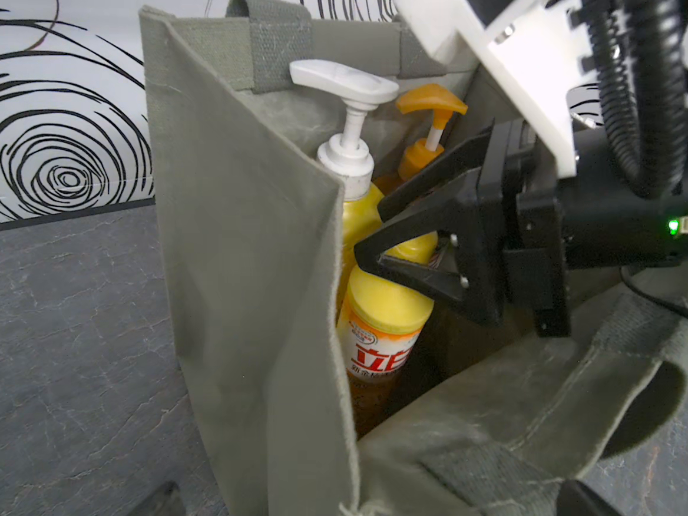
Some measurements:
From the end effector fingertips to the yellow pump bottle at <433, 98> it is 22.9 centimetres.
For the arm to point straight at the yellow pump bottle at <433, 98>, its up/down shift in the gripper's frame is 6.5 centimetres up.
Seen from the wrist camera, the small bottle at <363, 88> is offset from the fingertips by 0.3 centimetres to the left.
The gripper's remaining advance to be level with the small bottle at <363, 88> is 15.6 centimetres.
